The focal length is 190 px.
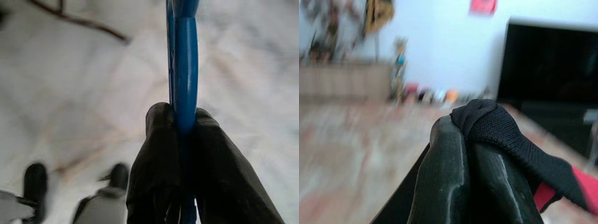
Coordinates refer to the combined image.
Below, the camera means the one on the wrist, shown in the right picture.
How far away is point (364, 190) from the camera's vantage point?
36.9cm

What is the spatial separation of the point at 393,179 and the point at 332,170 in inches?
5.81

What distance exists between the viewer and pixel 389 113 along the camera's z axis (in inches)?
34.71

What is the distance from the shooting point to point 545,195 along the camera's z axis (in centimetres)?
7.4

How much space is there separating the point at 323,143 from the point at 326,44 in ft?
2.155

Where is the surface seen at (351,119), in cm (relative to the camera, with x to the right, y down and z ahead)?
(-40.8, 3.1, 78.0)

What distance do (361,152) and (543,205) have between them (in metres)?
0.520

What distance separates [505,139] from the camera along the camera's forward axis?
0.227 ft

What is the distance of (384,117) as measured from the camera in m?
0.835

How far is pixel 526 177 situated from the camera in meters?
0.067

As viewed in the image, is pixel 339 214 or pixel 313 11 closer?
pixel 339 214

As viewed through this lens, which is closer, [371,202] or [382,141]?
[371,202]

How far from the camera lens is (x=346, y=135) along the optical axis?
61.7 centimetres

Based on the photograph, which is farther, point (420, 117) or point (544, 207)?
point (420, 117)

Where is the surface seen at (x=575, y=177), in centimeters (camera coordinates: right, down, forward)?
(5.1, 2.6, 7.6)

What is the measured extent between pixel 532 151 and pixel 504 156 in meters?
0.014

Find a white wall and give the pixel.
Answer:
(439, 42)

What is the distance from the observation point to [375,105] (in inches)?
39.55
